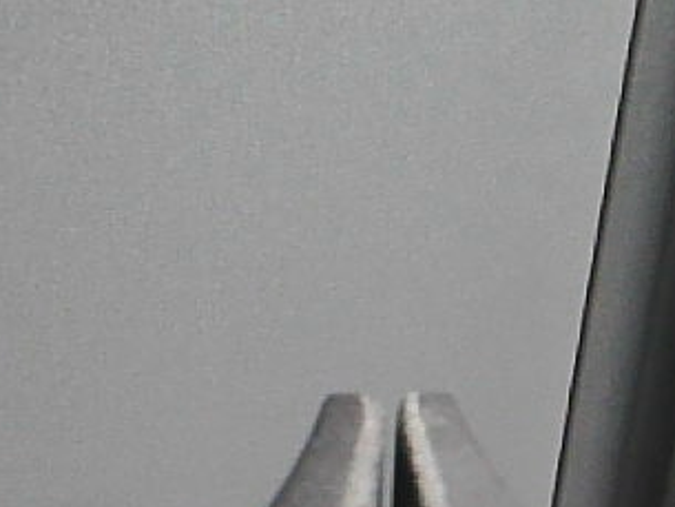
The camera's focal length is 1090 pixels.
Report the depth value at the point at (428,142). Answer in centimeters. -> 21.3
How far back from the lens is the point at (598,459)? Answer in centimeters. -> 28.6
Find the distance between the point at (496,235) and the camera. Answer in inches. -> 9.1
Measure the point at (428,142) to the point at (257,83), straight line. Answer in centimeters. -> 3.9
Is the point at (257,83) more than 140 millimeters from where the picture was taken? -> Yes
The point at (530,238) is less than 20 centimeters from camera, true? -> No
